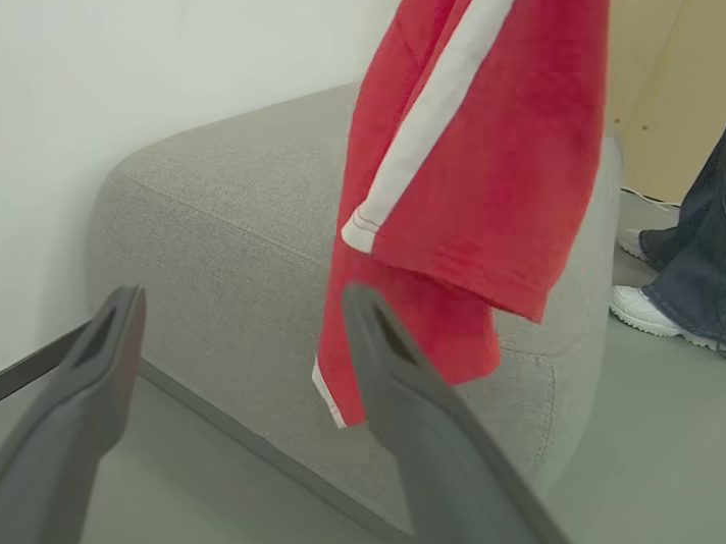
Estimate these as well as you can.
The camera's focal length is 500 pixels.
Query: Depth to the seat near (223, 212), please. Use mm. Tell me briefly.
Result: The seat near (223, 212) sits 485 millimetres from the camera.
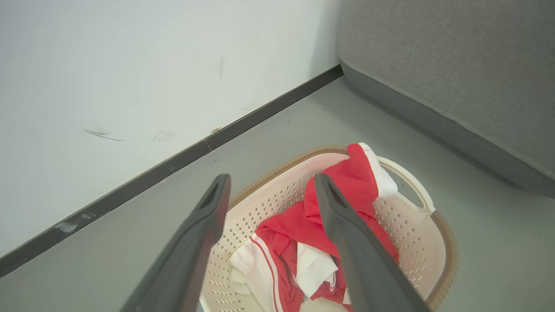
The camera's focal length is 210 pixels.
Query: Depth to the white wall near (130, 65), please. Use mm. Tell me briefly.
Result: The white wall near (130, 65) sits 333 millimetres from the camera.
